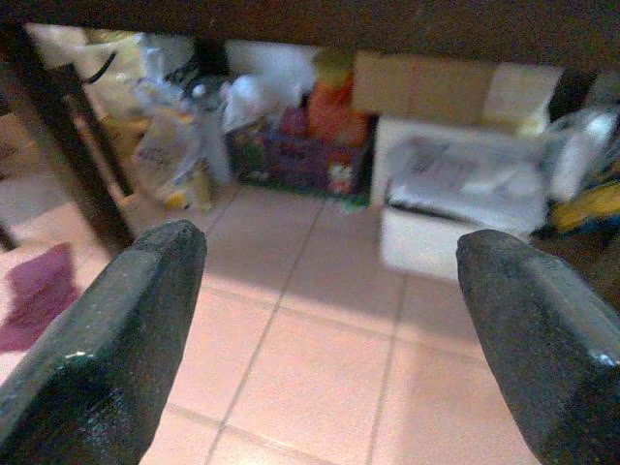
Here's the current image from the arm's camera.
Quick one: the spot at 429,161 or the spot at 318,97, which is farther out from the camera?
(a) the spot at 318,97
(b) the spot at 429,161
(a)

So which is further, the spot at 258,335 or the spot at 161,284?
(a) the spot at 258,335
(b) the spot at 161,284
(a)

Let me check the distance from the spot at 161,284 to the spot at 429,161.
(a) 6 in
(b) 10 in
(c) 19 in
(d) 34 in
(d)

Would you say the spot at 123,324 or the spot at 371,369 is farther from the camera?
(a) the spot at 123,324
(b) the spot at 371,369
(b)

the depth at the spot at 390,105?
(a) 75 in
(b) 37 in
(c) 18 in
(b)

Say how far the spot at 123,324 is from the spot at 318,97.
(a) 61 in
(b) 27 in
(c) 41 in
(c)

